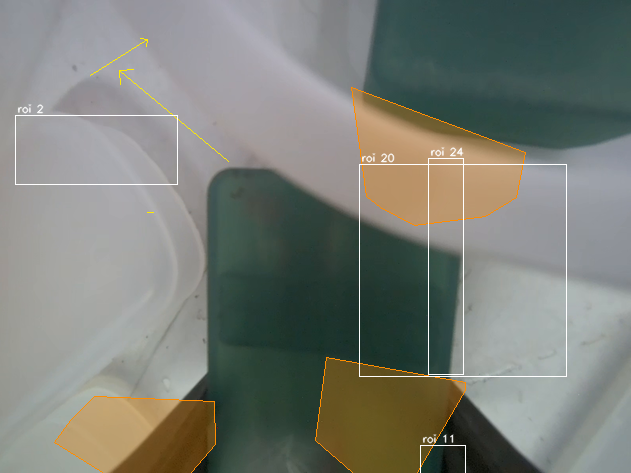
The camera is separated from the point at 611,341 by 8.4 centimetres.
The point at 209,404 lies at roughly 7.4 centimetres from the camera.
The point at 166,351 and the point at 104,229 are 5.2 centimetres apart.
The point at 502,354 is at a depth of 9.2 centimetres.
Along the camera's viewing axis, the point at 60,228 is 10.7 centimetres out.
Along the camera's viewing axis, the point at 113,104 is 9.8 centimetres out.
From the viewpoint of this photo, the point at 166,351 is 11.1 centimetres away.
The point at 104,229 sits 10.5 centimetres from the camera.
